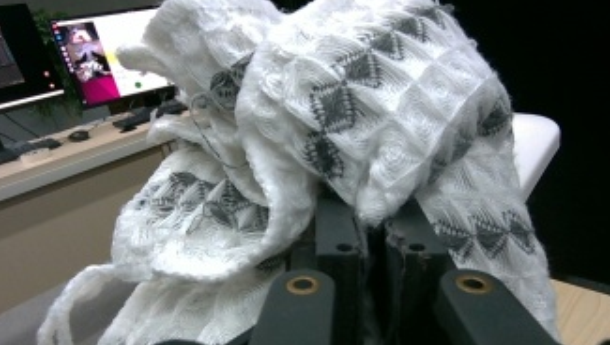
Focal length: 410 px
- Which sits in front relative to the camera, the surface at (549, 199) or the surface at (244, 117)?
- the surface at (244, 117)
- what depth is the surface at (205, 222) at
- 12 cm
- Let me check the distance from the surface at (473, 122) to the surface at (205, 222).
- 8 cm
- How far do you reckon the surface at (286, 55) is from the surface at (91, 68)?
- 196 cm
